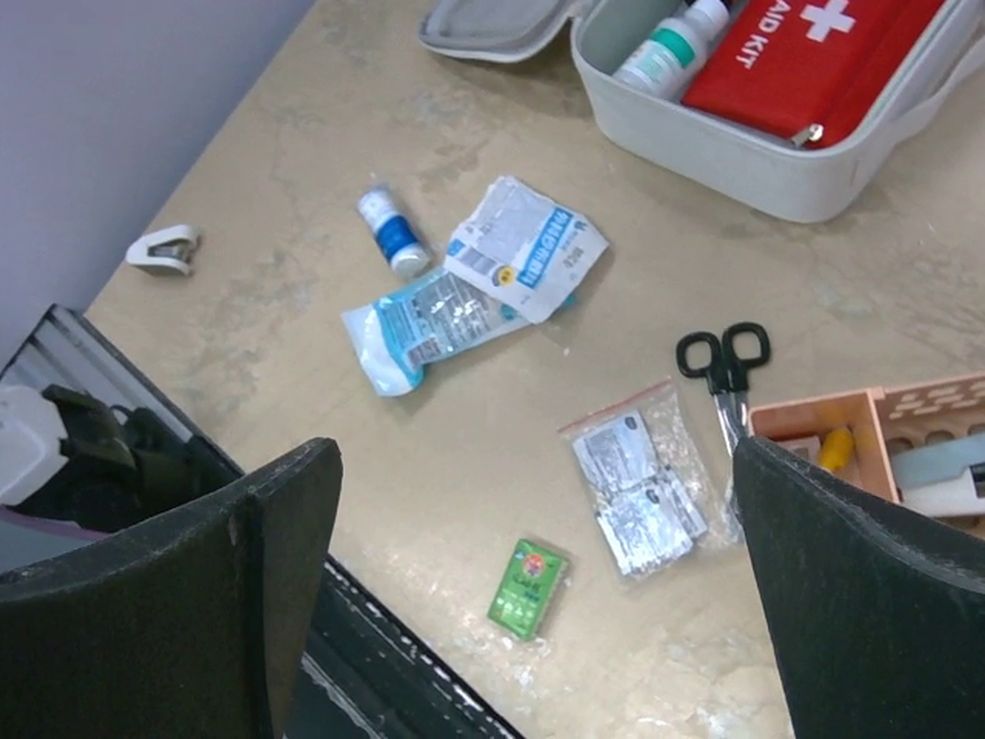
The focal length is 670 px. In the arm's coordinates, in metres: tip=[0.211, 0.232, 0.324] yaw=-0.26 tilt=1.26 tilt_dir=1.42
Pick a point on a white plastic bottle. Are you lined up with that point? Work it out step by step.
White plastic bottle: at (668, 57)
Going straight down, the gripper lands at: (698, 559)
Gap right in the picture: about 0.012 m (as if seen from straight overhead; perspective puts the point's pixel left of the landing spot)
Gap up in the picture: about 0.353 m
Picture right, in the arm's axes = (cos(yaw), sin(yaw)) = (cos(-0.26), sin(-0.26)) = (0.966, -0.257)
Picture up, in the arm's axes = (-sin(yaw), cos(yaw)) = (0.257, 0.966)
Move = gap right * picture right + gap up * picture up = 0.012 * (0.966, -0.257) + 0.353 * (0.257, 0.966) = (0.102, 0.338) m
Goal = tip + move = (0.211, 0.232) + (0.102, 0.338) = (0.313, 0.570) m
Length of the move = sqrt(0.102^2 + 0.338^2) = 0.353 m
Lined up (within 0.02 m)? 0.353 >= 0.02, so no
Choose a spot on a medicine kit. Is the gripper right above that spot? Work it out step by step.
Medicine kit: at (801, 180)
Going straight down, the gripper lands at: (698, 559)
Gap right in the picture: about 0.089 m
Gap up in the picture: about 0.225 m
Picture right, in the arm's axes = (cos(yaw), sin(yaw)) = (cos(-0.26), sin(-0.26)) = (0.966, -0.257)
Picture up, in the arm's axes = (-sin(yaw), cos(yaw)) = (0.257, 0.966)
Move = gap right * picture right + gap up * picture up = 0.089 * (0.966, -0.257) + 0.225 * (0.257, 0.966) = (0.144, 0.194) m
Goal = tip + move = (0.211, 0.232) + (0.144, 0.194) = (0.355, 0.426) m
Length of the move = sqrt(0.144^2 + 0.194^2) = 0.242 m
Lined up (within 0.02 m)? 0.242 >= 0.02, so no
